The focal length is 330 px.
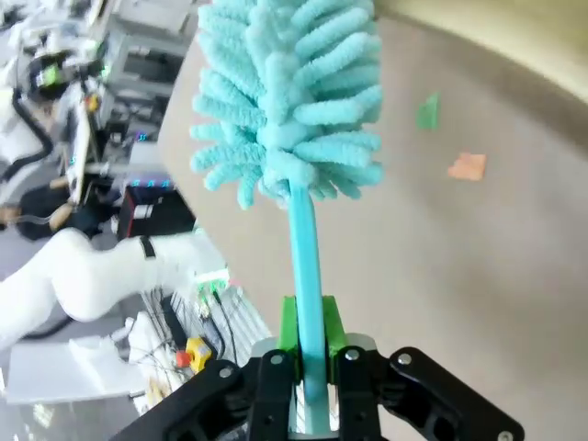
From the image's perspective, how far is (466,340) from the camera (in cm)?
27.1

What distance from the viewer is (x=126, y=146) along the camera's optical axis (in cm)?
202.3

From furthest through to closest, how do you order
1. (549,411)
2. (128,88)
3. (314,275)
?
(128,88) > (549,411) > (314,275)

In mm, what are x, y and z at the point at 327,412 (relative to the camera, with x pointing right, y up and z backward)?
(13, -74, -118)

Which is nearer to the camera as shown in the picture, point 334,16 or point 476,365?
point 334,16

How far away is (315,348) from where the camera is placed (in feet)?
0.41

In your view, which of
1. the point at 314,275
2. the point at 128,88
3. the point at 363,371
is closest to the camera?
the point at 363,371

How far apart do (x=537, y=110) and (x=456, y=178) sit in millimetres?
101

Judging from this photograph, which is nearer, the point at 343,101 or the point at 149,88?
the point at 343,101

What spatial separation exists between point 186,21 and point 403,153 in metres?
2.90

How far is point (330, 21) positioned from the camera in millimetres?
132

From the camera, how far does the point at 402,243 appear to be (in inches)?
12.51

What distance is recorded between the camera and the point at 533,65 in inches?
8.21

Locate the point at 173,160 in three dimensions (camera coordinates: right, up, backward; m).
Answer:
(-0.255, 0.141, -0.652)

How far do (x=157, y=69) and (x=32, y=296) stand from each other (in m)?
2.12

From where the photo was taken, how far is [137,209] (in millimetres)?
1864

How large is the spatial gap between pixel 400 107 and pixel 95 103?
6.326 ft

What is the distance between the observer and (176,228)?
7.070ft

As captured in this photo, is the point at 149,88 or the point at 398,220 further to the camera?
the point at 149,88

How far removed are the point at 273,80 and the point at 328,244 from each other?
27.4 centimetres

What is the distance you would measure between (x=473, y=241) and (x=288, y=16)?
0.24m

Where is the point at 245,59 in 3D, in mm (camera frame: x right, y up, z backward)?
(-22, 77, -136)

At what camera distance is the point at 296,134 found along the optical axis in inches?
5.49
